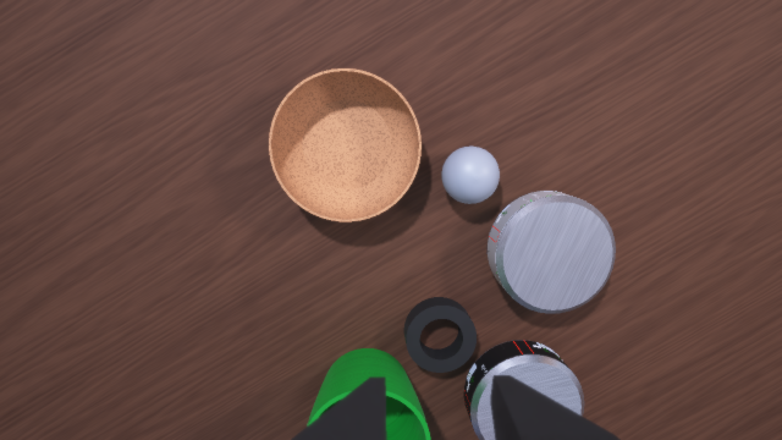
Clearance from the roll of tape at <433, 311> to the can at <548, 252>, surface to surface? roughly 3.3 centimeters
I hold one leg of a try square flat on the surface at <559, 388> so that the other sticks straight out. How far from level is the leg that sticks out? roughly 90 degrees
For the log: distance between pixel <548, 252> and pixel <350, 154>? roughly 15.4 centimeters
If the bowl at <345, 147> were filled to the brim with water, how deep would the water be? roughly 3.3 centimeters
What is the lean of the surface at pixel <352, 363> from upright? roughly 7 degrees
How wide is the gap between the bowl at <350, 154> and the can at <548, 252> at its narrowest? roughly 7.2 centimeters
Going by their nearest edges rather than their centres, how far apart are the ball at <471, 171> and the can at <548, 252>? roughly 1.9 centimeters
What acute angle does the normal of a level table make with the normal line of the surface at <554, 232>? roughly 0 degrees
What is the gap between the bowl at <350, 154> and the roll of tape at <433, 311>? roughly 8.1 centimeters
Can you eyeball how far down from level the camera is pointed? roughly 79 degrees
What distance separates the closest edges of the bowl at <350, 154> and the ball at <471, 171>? roughly 1.9 centimeters
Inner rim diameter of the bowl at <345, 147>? roughly 9.6 centimeters
